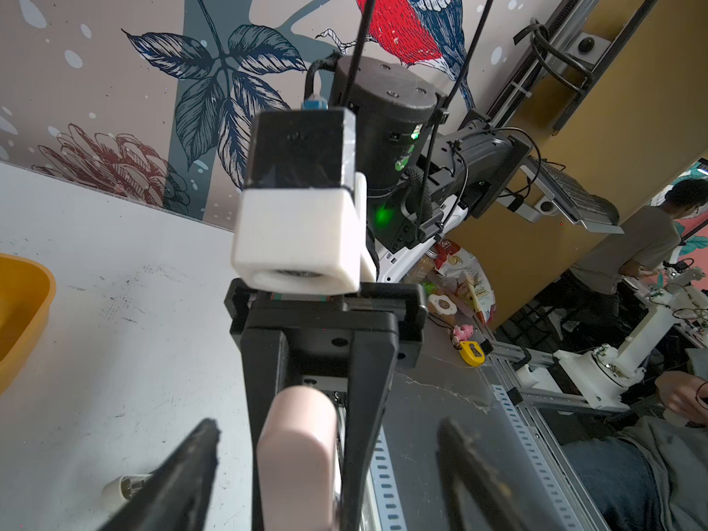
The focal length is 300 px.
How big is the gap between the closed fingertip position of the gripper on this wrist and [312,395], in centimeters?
1.3

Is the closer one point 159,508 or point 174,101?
point 159,508

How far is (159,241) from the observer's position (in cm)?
51.9

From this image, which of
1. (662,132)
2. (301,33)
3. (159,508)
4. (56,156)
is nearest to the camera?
(159,508)

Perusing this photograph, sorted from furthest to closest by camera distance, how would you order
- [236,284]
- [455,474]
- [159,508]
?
[236,284]
[455,474]
[159,508]

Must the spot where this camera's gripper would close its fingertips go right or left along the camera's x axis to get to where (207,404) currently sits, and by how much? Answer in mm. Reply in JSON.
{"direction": "left", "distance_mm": 187}

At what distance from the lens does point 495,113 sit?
65.8 centimetres

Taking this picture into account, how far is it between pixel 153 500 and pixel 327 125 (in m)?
0.090

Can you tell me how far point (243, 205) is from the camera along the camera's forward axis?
0.243ft

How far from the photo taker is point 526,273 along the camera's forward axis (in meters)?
1.179

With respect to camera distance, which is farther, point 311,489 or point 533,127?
point 533,127

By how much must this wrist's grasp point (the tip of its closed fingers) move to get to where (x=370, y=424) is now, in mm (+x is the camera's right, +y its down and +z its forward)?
(15, 9, 25)

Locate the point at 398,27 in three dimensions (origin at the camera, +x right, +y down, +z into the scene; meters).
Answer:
(0.071, -0.374, 0.504)

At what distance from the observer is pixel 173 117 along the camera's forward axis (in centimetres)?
51.7

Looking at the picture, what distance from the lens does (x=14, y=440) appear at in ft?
0.887

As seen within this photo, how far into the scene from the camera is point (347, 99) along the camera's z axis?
157mm

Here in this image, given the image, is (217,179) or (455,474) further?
(217,179)

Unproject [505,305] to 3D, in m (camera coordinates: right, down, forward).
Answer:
(0.619, 0.155, 1.307)

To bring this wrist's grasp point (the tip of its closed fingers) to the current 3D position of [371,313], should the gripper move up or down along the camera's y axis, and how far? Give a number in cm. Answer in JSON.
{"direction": "up", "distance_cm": 2.9}

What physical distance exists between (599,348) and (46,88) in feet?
4.616

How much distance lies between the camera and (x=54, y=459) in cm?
27.8

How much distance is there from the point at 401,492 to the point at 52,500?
0.407 meters

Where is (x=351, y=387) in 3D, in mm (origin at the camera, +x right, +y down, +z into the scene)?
(-2, 46, 124)

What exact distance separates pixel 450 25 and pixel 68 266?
2.347ft

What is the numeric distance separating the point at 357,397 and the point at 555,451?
2.503ft

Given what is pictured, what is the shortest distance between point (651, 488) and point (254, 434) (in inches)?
44.80

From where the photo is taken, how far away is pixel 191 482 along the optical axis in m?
0.073
